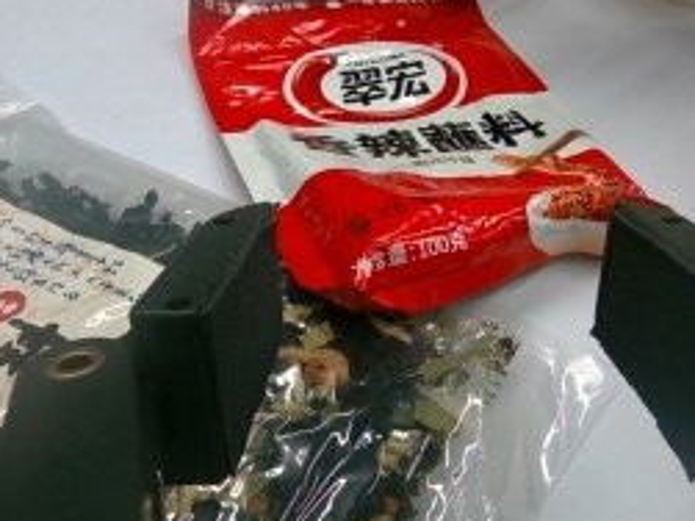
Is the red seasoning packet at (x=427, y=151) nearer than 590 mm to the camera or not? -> Yep.
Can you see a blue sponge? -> Nope.
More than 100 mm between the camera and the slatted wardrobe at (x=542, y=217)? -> Not in the image.
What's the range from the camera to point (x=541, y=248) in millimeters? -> Approx. 192 mm.
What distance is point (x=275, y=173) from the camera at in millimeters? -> Approx. 222 mm.
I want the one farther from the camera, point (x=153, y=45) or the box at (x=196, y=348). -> Can't see any box.
